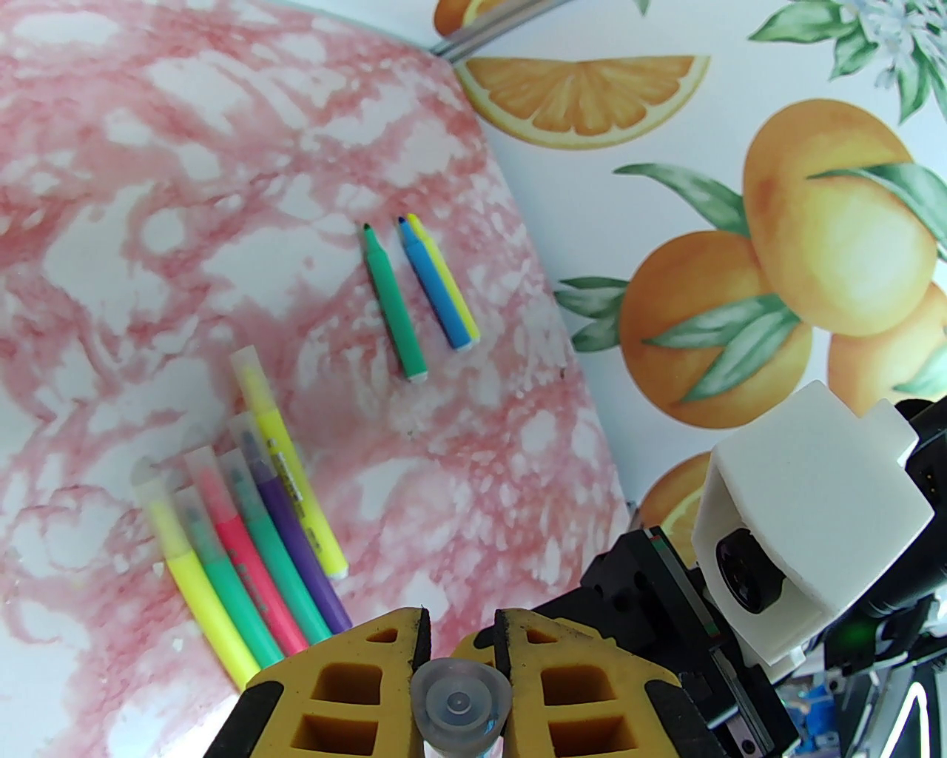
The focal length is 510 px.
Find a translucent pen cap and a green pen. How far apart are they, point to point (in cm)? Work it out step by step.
Translucent pen cap: at (460, 702), depth: about 6.3 cm
Green pen: at (393, 304), depth: about 34.9 cm
Offset across the image: about 11.2 cm
Depth offset = 34.9 - 6.3 = 28.6 cm
Total distance = sqrt(offset across the image^2 + depth offset^2) = sqrt(11.2^2 + 28.6^2) = 30.7 cm
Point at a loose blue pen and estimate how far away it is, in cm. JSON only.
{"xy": [433, 285], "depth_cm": 39.6}
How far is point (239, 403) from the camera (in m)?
0.241
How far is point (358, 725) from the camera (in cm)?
5.6
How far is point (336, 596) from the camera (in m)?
0.242
